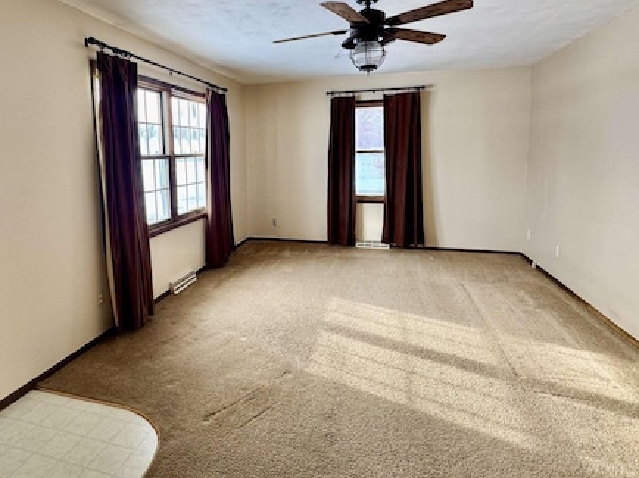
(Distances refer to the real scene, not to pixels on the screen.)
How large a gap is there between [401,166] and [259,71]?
2.34 metres

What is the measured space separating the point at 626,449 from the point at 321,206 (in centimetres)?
428

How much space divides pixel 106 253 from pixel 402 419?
2327 mm

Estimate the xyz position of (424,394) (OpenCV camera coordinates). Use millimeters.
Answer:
(596, 907, 2498)

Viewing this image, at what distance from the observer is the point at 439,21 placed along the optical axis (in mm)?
3146

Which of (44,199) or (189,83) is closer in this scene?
(44,199)

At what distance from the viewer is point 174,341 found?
9.57 feet

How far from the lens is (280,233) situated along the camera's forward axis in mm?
6133

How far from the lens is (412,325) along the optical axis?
3.38 metres

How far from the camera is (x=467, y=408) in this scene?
94.5 inches

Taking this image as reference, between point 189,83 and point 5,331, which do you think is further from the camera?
point 189,83

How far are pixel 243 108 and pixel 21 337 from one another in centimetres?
441

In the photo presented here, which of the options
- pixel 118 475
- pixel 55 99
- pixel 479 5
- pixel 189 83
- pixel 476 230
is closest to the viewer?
pixel 118 475

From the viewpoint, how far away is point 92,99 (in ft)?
8.40

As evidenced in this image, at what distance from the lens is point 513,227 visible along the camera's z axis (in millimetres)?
5550

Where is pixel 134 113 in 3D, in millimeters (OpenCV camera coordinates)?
(-1530, -1036, 2837)

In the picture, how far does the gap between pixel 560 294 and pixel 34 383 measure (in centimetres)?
458

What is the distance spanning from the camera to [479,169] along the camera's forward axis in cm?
541

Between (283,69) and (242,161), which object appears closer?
(283,69)

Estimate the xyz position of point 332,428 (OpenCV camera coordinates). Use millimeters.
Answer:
(40, 986, 2163)

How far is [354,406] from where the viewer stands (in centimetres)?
235

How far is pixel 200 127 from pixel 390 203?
2.86m

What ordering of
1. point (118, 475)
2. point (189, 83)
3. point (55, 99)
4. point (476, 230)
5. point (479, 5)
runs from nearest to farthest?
point (118, 475), point (55, 99), point (479, 5), point (189, 83), point (476, 230)
